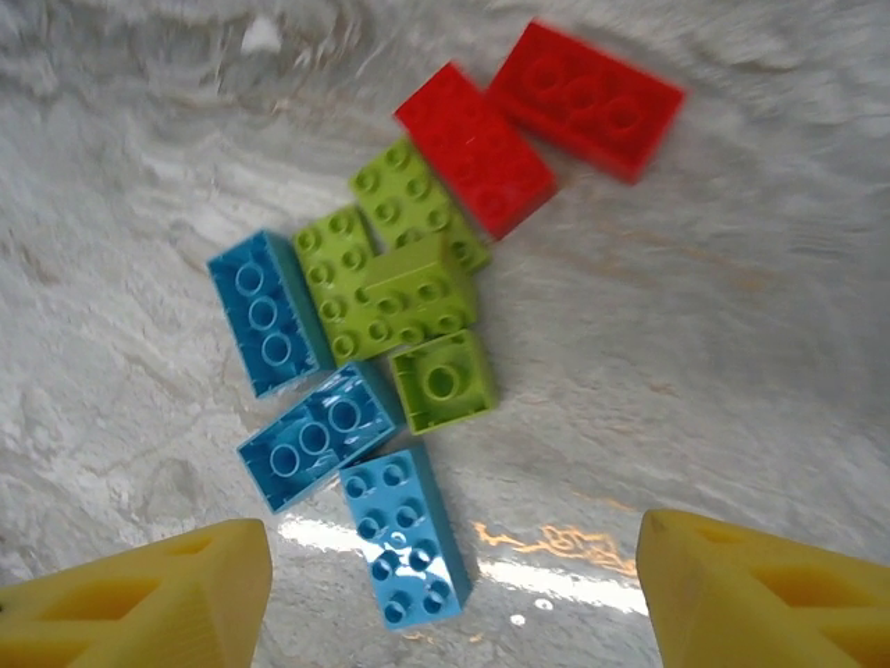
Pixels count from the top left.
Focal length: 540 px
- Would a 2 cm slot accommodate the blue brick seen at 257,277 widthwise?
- nope
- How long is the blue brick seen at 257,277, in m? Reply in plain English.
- The overall length of the blue brick seen at 257,277 works out to 0.062 m.
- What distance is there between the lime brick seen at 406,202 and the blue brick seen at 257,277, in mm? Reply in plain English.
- The Euclidean distance from the lime brick seen at 406,202 to the blue brick seen at 257,277 measures 71 mm.
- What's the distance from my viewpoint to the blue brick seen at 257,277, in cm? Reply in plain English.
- Looking through the camera, the blue brick seen at 257,277 is about 23.0 cm away.
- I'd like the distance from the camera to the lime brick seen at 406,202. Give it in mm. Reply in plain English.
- The lime brick seen at 406,202 sits 221 mm from the camera.
